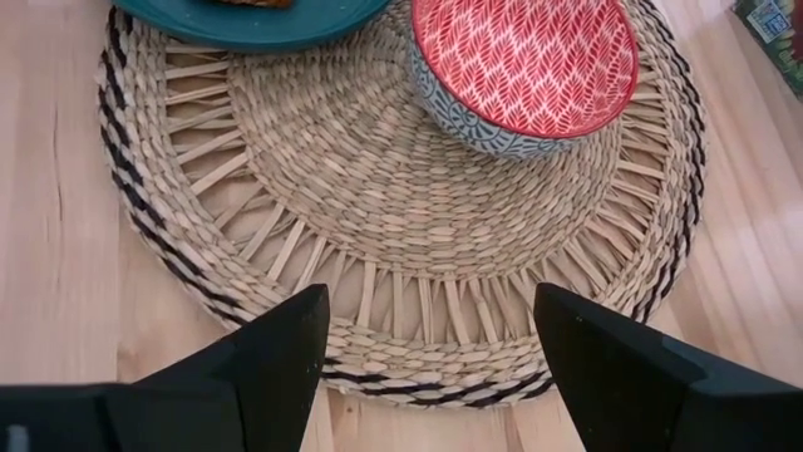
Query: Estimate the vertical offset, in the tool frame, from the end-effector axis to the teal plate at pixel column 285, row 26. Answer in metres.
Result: Up by 0.083 m.
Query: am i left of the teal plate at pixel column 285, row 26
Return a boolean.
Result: False
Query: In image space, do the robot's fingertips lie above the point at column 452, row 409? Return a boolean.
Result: True.
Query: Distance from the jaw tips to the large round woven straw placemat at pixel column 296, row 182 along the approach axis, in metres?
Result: About 0.115 m.
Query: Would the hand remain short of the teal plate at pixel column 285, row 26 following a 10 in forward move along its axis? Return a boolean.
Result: False
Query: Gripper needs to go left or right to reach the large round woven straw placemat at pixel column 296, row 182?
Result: Left.
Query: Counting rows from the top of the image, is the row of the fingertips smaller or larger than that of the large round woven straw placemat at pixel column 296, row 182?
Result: Larger.
